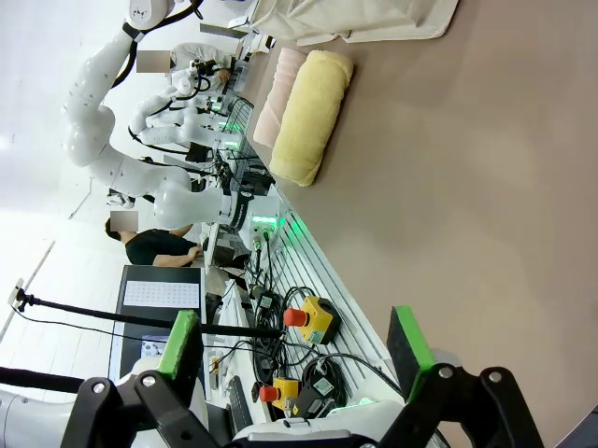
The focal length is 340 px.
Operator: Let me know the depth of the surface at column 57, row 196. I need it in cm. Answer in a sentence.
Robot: Looking through the camera, the surface at column 57, row 196 is about 408.9 centimetres away.
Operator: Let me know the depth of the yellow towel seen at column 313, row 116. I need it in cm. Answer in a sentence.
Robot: Looking through the camera, the yellow towel seen at column 313, row 116 is about 48.8 centimetres away.
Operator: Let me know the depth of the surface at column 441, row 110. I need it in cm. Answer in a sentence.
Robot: Looking through the camera, the surface at column 441, row 110 is about 30.6 centimetres away.
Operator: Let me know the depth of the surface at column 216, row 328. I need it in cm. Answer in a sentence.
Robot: Looking through the camera, the surface at column 216, row 328 is about 76.2 centimetres away.
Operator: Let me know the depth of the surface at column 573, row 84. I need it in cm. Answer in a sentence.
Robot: Looking through the camera, the surface at column 573, row 84 is about 17.1 centimetres away.
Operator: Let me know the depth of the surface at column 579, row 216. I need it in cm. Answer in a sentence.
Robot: Looking through the camera, the surface at column 579, row 216 is about 16.7 centimetres away.
